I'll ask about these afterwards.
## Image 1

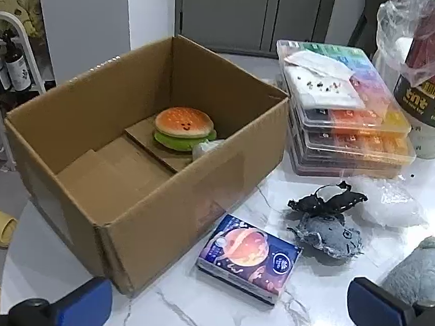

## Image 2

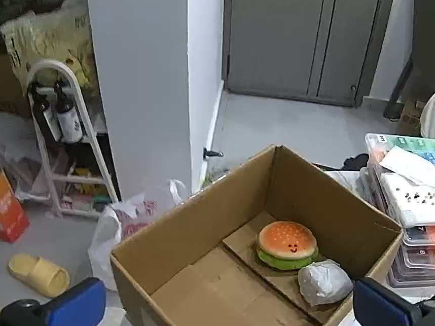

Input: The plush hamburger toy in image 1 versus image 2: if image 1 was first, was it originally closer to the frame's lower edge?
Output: No.
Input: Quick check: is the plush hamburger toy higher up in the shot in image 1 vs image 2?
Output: Yes.
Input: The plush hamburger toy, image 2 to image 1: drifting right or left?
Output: Left.
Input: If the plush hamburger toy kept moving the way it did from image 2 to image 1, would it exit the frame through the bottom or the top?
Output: The top.
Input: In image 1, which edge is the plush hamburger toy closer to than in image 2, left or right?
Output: Left.
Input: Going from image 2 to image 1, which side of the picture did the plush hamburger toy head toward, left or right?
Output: Left.
